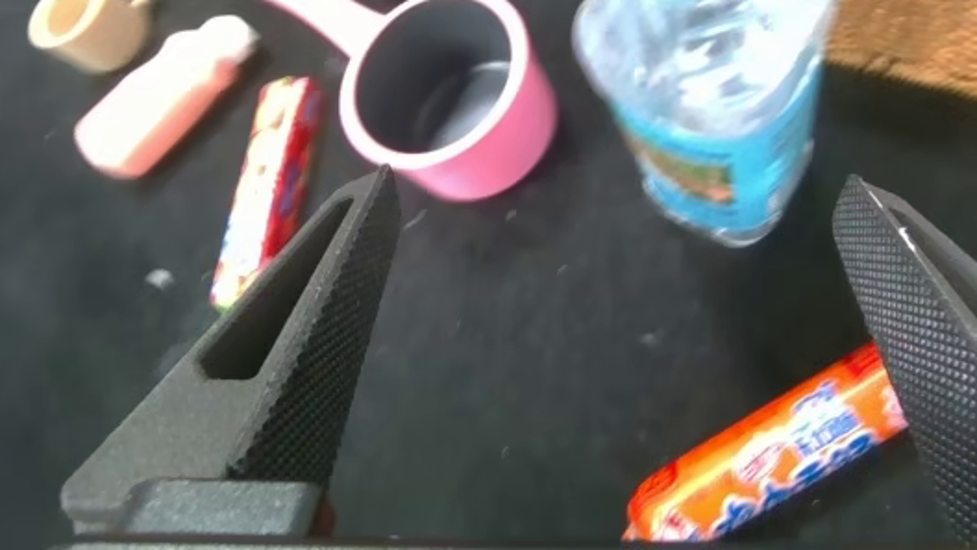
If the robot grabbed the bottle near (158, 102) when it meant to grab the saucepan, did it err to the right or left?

left

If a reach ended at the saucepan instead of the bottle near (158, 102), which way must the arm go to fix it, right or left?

left

